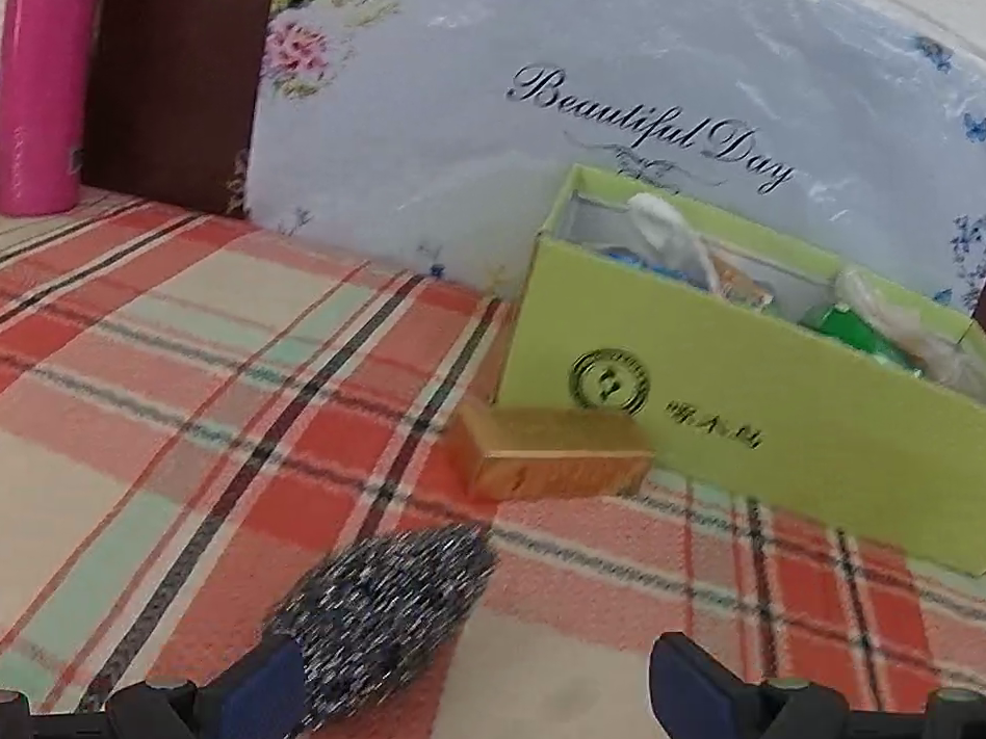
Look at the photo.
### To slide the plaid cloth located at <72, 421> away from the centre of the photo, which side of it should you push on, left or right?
right

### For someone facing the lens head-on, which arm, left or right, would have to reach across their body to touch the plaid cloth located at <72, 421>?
left

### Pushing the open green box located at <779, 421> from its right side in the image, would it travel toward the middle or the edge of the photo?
the middle

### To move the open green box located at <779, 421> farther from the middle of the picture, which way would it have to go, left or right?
right

